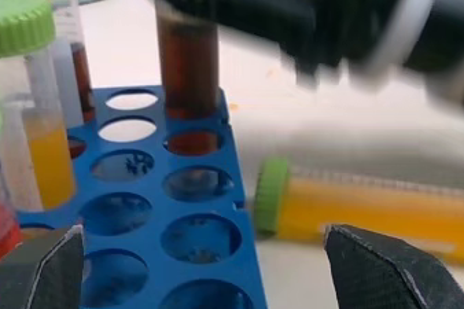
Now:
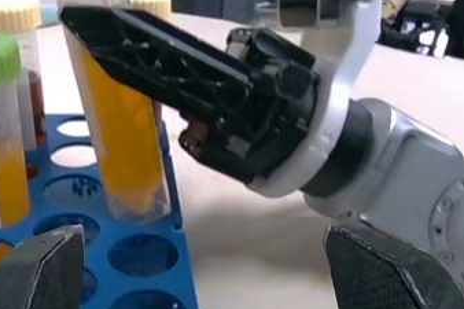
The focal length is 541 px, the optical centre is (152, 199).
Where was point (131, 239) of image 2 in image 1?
[187, 220]
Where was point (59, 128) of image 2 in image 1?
[109, 102]
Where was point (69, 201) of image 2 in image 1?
[120, 180]
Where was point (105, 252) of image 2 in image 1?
[157, 235]
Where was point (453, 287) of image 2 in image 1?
on the gripper
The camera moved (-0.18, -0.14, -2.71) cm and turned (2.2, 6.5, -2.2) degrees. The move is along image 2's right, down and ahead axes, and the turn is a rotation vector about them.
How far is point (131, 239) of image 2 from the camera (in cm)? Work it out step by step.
In image 1: (187, 220)
Lens distortion: small
Without the rotation = (187, 220) rotated by (-2.2, -6.5, 2.2) degrees = (124, 241)
Parallax in x = 124 - 131 = -7 px, too small to triangulate
Depth by eye: about 22.3 cm
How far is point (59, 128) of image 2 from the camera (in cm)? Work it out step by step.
In image 1: (109, 102)
Lens distortion: small
Without the rotation = (109, 102) rotated by (-2.2, -6.5, 2.2) degrees = (50, 119)
Parallax in x = 50 - 59 = -9 px, too small to triangulate
Depth by eye: about 31.8 cm
